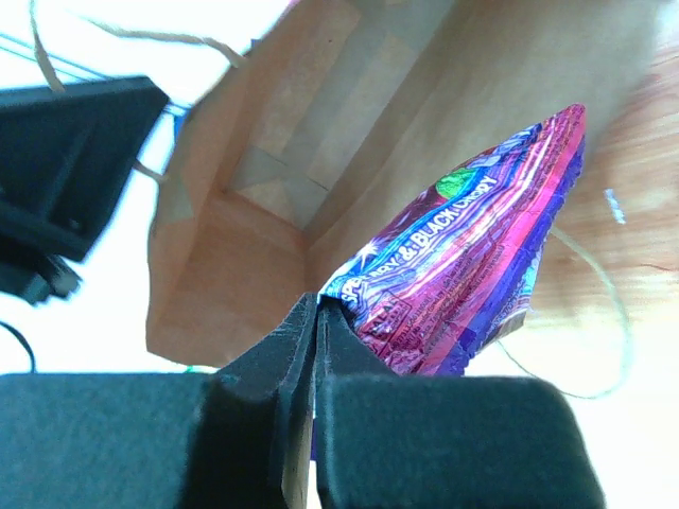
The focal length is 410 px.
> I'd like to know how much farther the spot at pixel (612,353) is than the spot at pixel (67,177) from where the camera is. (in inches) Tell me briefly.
Depth difference is 3.7 in.
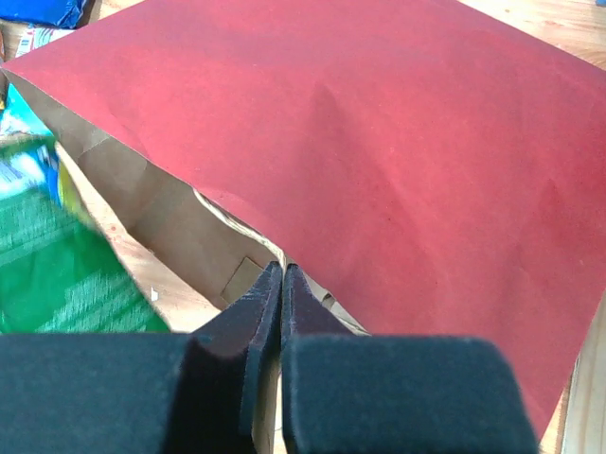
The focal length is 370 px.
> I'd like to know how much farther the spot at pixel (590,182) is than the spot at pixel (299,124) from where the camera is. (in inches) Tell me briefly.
Depth difference is 1.1 in.
